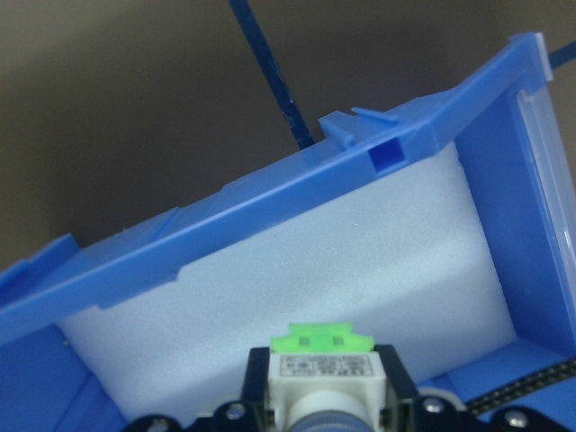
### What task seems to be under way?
The gripper seems to be held over the bin, perhaps to pick something up or put it down, but the exact task isn't clear.

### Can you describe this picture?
A camera on a gripper looks down into a blue plastic bin lined with a white sheet, on a brownish surface marked with dark blue lines.

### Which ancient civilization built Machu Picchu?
Machu Picchu was built by the Inca in the 15th century.

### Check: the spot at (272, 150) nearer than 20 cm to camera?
No

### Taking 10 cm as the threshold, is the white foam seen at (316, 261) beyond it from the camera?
Yes

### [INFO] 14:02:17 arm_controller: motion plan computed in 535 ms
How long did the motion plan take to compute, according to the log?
The motion plan took 535 ms to compute.

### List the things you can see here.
Blue bin, white sheet, gripper parts, braided cable, blue lines

